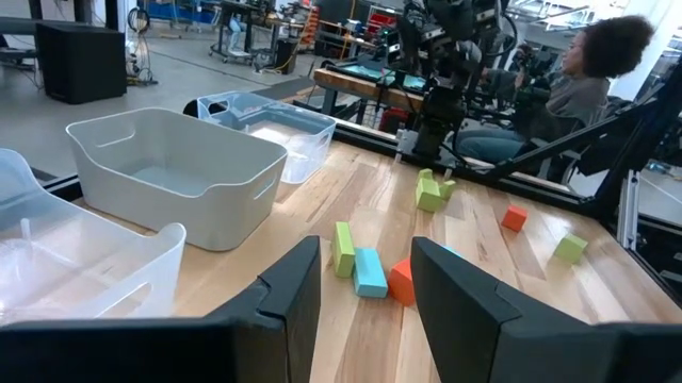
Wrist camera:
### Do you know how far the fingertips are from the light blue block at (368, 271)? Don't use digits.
Twenty-five centimetres

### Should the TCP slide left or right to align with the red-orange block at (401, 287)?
Right

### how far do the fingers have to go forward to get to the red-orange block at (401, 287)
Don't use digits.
Nineteen centimetres

